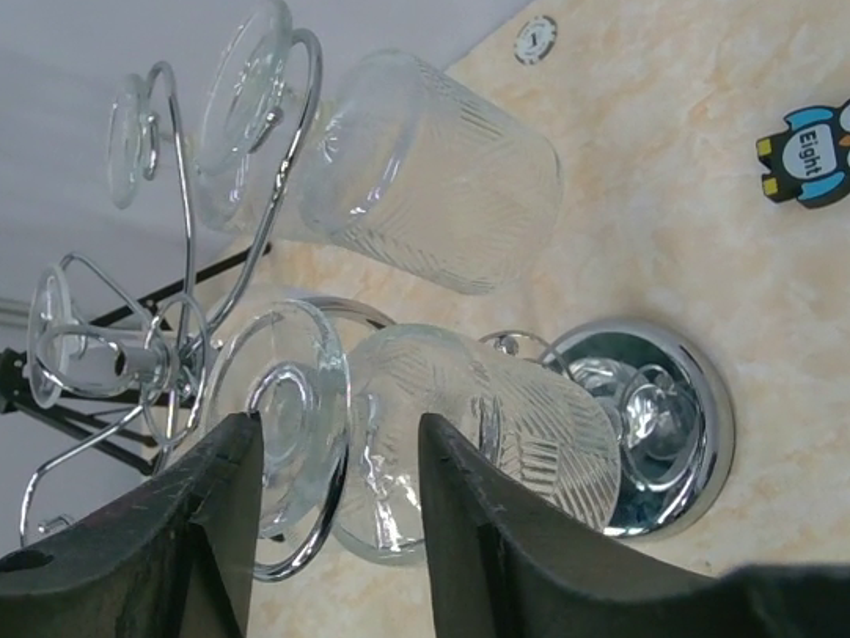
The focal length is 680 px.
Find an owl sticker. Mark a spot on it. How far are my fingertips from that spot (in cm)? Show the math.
Where the fingertips would meet: at (335, 423), depth: about 14.9 cm
Owl sticker: at (841, 148), depth: about 36.4 cm
Forward = object depth - fingertip depth = 36.4 - 14.9 = 21.5 cm
Right of the fingertips: about 26.8 cm
Down from the fingertips: about -11.9 cm
Straight-line distance = sqrt(forward^2 + right^2 + down^2) = sqrt(21.5^2 + 26.8^2 + (-11.9)^2) = 36.4 cm
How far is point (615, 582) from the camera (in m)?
0.06
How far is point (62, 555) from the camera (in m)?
0.07
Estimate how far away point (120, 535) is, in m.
0.08
